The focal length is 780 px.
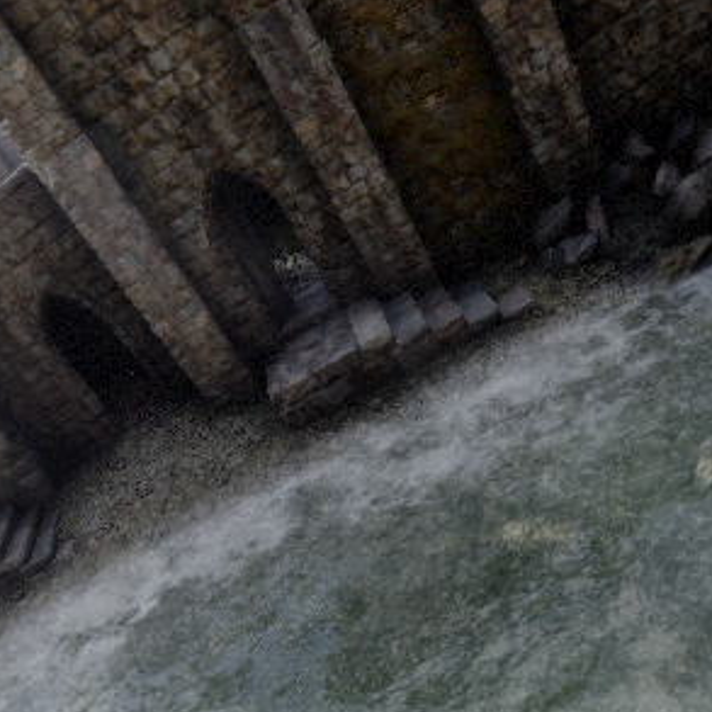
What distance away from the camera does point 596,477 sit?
13.0m

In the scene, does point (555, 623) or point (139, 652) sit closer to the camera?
point (555, 623)

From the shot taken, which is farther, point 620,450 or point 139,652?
point 139,652

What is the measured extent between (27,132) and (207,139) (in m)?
3.59

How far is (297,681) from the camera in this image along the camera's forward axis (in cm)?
1200

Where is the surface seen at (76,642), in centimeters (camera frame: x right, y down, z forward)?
(-591, 606, 1537)

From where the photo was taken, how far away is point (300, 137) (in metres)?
17.2

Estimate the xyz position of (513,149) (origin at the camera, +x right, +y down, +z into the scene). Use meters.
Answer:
(3.41, -4.30, 18.30)

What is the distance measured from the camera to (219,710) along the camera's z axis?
1228 cm

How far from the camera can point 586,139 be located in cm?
1813

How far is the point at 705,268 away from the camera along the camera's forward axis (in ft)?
52.5

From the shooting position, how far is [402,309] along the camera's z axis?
18.1 m

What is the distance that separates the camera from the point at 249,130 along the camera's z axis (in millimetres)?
17446

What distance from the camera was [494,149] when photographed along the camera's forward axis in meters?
18.2

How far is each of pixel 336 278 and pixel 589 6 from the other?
7.43 metres

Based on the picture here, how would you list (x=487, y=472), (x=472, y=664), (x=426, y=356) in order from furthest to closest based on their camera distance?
(x=426, y=356) > (x=487, y=472) > (x=472, y=664)

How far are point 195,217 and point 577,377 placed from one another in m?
8.94

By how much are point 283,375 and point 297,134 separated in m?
5.00

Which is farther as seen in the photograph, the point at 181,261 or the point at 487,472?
the point at 181,261

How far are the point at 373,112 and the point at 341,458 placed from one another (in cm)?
728

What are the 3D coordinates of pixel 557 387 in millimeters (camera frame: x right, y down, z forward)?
(3855, 723, 15256)

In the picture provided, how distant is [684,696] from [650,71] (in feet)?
44.9

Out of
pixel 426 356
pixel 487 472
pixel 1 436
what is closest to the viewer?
pixel 487 472
